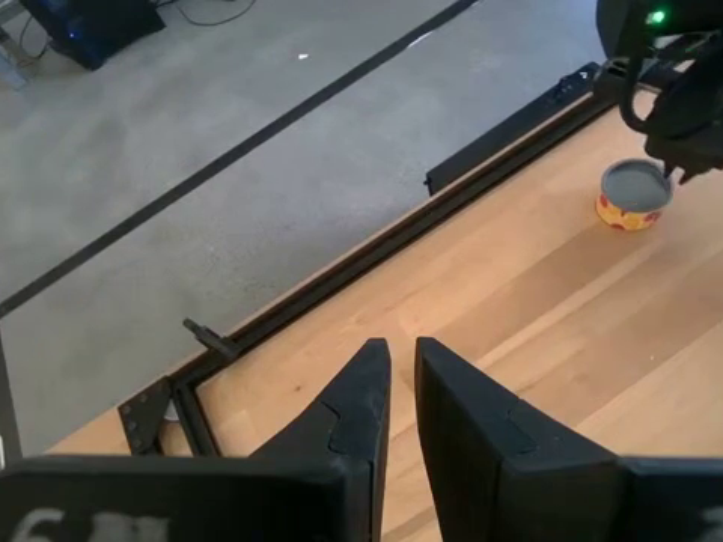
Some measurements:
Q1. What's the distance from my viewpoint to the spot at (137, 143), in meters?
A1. 2.1 m

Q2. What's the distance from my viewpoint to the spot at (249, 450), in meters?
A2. 0.5 m

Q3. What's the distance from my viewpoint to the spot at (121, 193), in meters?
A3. 2.0 m

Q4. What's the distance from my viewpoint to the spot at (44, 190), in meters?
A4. 2.1 m

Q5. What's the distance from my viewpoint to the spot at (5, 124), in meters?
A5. 2.4 m

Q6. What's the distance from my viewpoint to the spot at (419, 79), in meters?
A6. 1.9 m

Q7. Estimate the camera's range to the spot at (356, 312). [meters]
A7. 0.5 m

